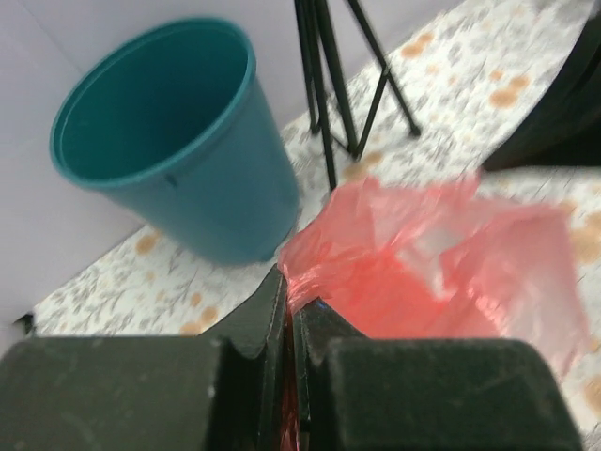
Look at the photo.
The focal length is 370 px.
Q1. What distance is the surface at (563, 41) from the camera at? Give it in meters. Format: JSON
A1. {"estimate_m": 0.595}

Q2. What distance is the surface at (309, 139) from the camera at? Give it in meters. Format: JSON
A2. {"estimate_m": 0.659}

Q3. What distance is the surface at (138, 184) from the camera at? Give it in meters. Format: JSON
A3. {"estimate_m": 0.331}

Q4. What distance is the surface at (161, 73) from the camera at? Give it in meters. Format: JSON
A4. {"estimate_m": 0.486}

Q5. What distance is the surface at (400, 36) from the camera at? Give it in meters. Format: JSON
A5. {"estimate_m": 0.710}

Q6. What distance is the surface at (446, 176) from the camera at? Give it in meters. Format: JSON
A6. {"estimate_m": 0.544}

